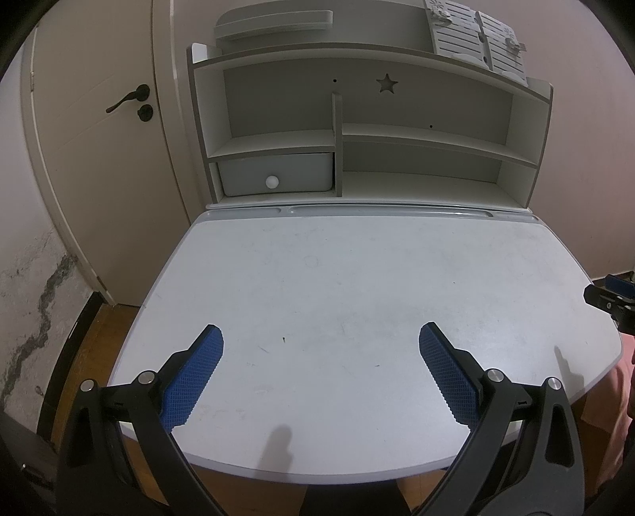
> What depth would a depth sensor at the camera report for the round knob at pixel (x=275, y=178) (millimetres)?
It's 442 mm away.
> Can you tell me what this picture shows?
A two-fingered gripper with blue textured pads reaches over an empty white desk with a grey and white shelf unit at the back, in a room with a closed door and pale pink walls.
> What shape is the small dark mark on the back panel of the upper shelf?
It is shaped like a five-pointed star.
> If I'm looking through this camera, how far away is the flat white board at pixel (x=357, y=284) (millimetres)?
Looks like 288 mm.
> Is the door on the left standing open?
No, it's closed.
